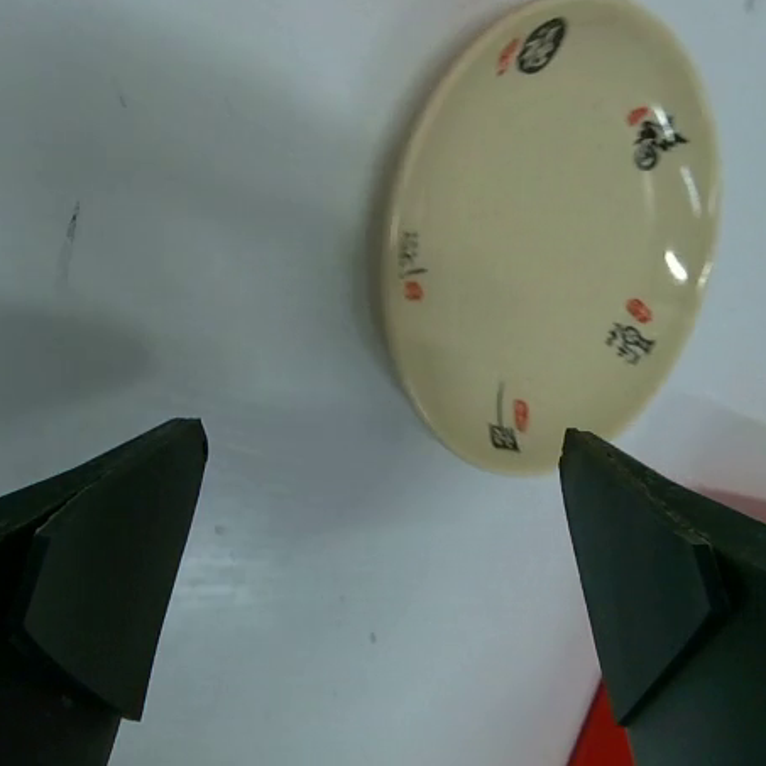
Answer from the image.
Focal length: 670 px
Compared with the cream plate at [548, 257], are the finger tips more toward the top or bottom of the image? The finger tips are closer to the bottom edge than the cream plate at [548, 257].
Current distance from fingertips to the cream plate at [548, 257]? Estimated at 11.0 centimeters.
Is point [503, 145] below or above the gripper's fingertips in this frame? In the frame, point [503, 145] is above the gripper's fingertips.
